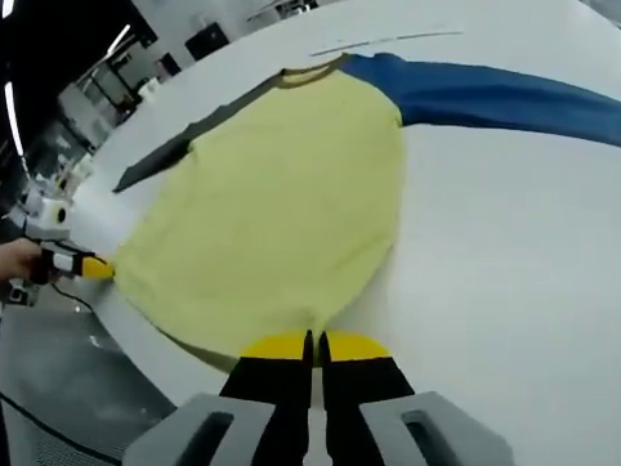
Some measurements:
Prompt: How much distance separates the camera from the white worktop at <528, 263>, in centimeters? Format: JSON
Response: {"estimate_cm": 12.5}

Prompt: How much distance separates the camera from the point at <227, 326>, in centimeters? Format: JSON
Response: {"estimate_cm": 19.1}

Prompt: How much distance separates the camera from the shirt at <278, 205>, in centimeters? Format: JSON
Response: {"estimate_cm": 23.9}

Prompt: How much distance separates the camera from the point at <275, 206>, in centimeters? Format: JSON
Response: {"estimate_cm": 24.1}

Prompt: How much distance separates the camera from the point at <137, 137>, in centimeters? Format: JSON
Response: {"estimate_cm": 75.0}

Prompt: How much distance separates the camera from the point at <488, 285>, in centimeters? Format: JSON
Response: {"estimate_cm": 13.2}

